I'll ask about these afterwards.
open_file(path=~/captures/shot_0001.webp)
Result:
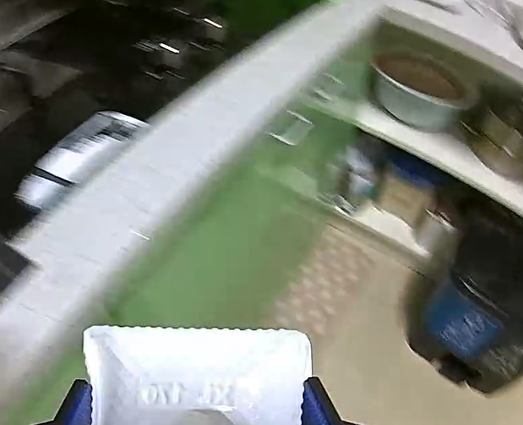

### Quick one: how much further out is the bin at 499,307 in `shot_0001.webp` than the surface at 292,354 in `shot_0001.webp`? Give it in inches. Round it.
28 inches

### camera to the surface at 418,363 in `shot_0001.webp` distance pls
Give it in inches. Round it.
43 inches

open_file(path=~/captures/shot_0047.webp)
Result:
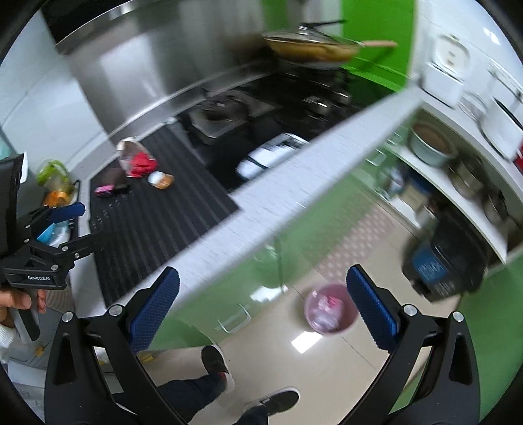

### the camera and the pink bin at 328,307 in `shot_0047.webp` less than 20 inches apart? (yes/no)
No

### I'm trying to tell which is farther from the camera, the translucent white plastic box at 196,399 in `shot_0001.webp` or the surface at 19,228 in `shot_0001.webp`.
The surface at 19,228 in `shot_0001.webp`

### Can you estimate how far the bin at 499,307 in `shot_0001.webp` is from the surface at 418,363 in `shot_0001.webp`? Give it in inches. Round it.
15 inches

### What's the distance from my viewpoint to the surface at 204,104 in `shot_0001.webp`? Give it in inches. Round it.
18 inches

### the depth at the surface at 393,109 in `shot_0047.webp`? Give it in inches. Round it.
18 inches

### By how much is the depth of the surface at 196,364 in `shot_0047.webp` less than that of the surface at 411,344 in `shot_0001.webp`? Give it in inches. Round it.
14 inches

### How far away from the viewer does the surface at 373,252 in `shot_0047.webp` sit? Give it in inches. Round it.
40 inches

